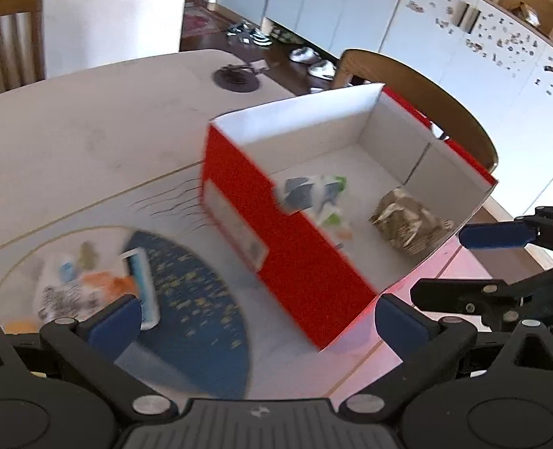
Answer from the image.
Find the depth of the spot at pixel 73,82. 47.8 cm.
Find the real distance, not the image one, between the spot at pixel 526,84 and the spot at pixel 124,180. 183.3 cm.
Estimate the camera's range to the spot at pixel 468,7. 141.0 cm.
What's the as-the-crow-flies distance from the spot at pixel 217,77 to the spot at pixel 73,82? 24.1 cm.
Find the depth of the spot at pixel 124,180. 38.5 cm.
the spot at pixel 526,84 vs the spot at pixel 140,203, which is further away The spot at pixel 526,84.
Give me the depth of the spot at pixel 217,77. 57.0 cm.
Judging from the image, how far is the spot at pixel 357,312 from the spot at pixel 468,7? 187.3 cm.
